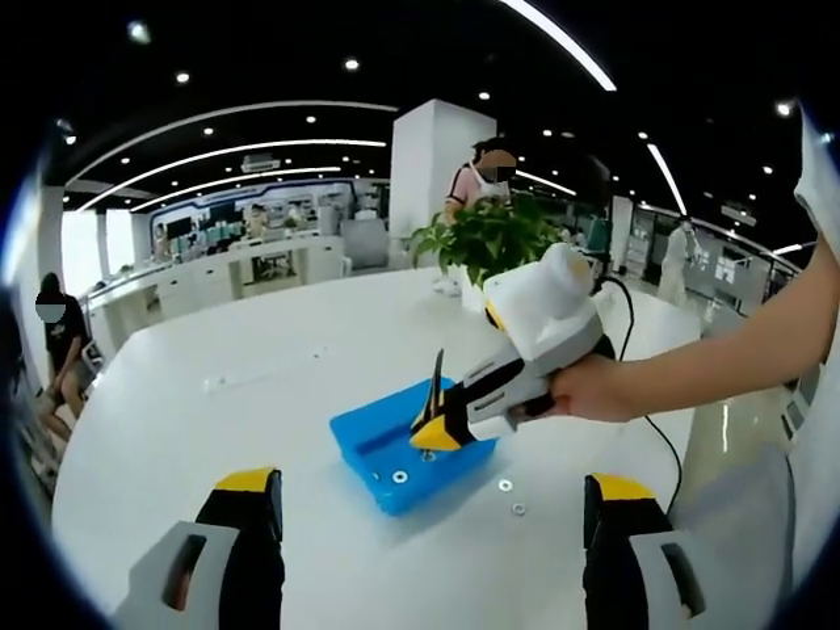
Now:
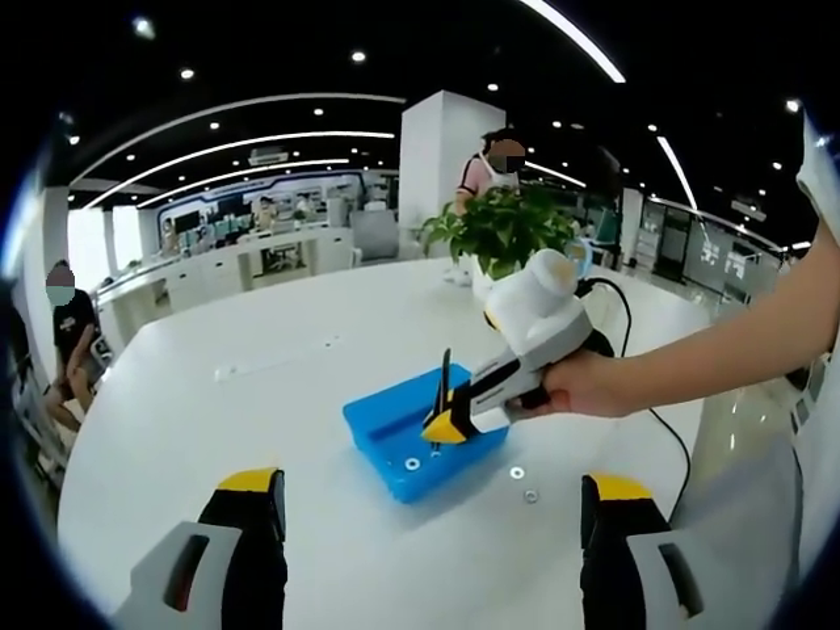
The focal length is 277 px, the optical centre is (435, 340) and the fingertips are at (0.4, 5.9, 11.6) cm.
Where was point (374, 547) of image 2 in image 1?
[364, 560]
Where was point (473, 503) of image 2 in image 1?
[461, 516]
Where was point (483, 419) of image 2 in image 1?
[482, 427]
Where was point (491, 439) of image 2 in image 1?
[481, 449]
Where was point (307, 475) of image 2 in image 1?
[296, 487]
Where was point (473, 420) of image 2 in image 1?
[470, 428]
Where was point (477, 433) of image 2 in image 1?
[472, 441]
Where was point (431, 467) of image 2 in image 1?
[419, 480]
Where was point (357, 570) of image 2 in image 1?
[348, 582]
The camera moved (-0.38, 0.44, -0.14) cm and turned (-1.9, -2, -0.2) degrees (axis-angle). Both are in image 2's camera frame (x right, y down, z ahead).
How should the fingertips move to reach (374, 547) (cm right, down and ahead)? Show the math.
Same point in image 1: (364, 560)
Lens distortion: too large to triangulate
Depth by eye ≈ 19.8 cm
Right of the camera ≈ -5.6 cm
Down from the camera ≈ 19.0 cm
Offset = (right, down, depth) − fingertips = (-5.6, 19.0, 19.8) − (0.4, 5.9, 11.6) = (-6.0, 13.1, 8.2) cm
Between the fingers? no
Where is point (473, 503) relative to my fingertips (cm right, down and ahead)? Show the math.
Same point in image 1: (461, 516)
Lens distortion: too large to triangulate
Depth by eye ≈ 24.6 cm
Right of the camera ≈ 3.8 cm
Down from the camera ≈ 16.6 cm
Offset = (right, down, depth) − fingertips = (3.8, 16.6, 24.6) − (0.4, 5.9, 11.6) = (3.4, 10.7, 13.0) cm
Between the fingers? no
